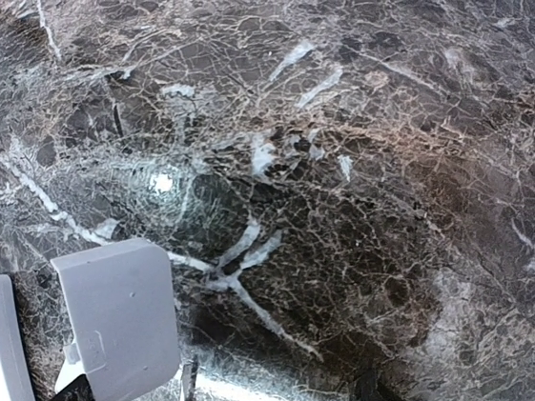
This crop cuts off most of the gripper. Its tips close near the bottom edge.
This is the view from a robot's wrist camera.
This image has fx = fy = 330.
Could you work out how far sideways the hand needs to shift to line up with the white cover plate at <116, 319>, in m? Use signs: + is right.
-0.032
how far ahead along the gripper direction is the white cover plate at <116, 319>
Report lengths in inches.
0.4
